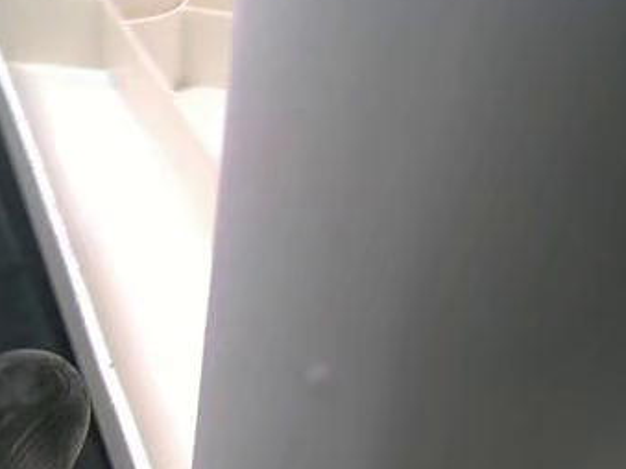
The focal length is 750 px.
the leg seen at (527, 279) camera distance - 53 mm.
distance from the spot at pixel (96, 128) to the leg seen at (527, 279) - 265 mm.
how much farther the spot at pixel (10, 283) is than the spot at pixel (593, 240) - 166 mm.
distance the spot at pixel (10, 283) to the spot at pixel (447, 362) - 199 mm.
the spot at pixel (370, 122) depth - 39 mm.
